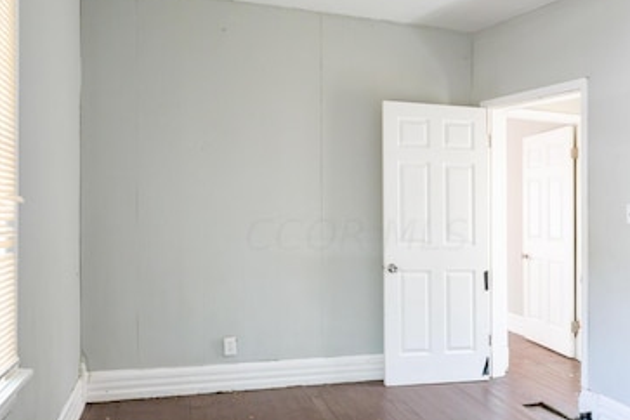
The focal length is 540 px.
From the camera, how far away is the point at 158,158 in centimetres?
383

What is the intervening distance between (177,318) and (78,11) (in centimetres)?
211

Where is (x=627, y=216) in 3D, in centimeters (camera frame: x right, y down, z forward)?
(183, 4, 304)

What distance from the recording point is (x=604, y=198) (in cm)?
320

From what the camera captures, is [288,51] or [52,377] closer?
[52,377]

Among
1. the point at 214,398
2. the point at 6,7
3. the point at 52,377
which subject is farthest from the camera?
the point at 214,398

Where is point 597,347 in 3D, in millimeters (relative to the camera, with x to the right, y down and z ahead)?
(1765, 860, 3215)

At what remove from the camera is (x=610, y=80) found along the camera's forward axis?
125 inches

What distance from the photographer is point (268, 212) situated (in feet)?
13.1

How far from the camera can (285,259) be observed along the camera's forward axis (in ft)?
13.2

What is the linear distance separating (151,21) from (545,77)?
8.92ft

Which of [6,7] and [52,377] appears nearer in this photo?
[6,7]

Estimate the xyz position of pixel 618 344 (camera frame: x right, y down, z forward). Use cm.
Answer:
(182, 80, 307)

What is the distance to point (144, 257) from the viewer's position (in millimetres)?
3785

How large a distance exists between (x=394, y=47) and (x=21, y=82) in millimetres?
2787

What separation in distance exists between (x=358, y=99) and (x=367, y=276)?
53.9 inches

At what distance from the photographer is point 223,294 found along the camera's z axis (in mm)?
3902

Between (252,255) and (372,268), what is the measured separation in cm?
93

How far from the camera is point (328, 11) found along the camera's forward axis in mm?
4080

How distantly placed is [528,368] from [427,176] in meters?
1.89

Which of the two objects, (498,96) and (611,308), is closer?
(611,308)

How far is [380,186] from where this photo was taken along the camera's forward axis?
4.22 meters

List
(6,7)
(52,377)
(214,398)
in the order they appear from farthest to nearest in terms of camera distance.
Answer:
1. (214,398)
2. (52,377)
3. (6,7)
